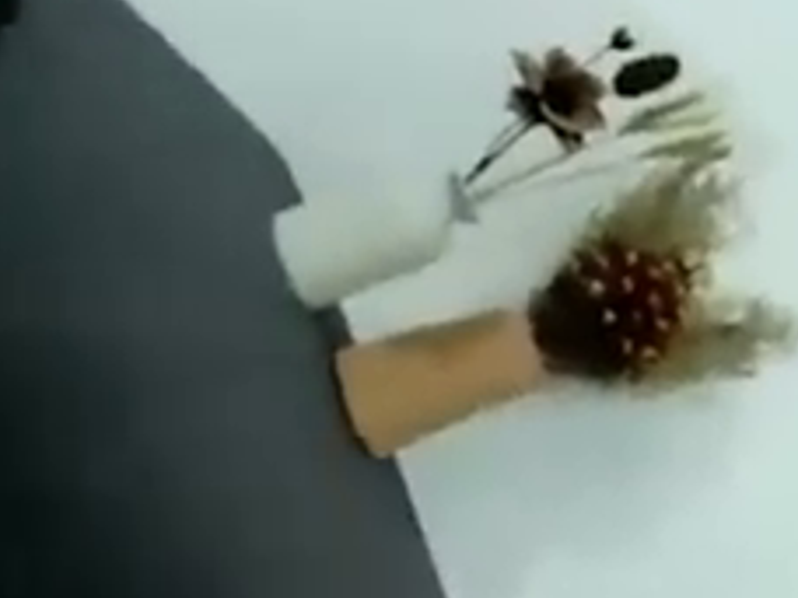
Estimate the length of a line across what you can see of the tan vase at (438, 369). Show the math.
Actual span ≈ 7.0 cm
Edge pixels: (422, 328), (458, 419)
Apparent span = sqrt((458 - 422)^2 + (419 - 328)^2) = 98 px
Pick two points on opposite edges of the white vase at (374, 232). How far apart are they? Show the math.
Actual span ≈ 6.6 cm
Edge pixels: (357, 189), (393, 276)
Apparent span = sqrt((393 - 357)^2 + (276 - 189)^2) = 94 px
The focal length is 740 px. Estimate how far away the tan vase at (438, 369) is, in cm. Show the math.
Distance from the camera = focal length * actual span / apparent span = 740 * 7.0 / 98 = 52.9 cm
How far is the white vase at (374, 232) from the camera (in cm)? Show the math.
Distance from the camera = focal length * actual span / apparent span = 740 * 6.6 / 94 = 52.0 cm
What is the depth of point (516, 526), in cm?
65.6
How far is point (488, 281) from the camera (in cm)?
65.4
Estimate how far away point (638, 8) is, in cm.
61.3
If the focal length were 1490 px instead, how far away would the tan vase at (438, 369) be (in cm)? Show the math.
Distance from the camera = focal length * actual span / apparent span = 1490 * 7.0 / 98 = 106.4 cm
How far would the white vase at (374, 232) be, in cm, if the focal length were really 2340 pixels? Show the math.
Distance from the camera = focal length * actual span / apparent span = 2340 * 6.6 / 94 = 164.3 cm
